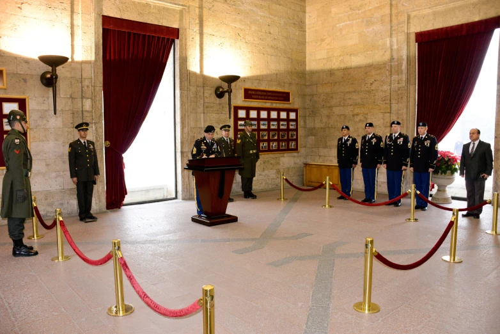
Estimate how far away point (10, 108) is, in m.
6.859
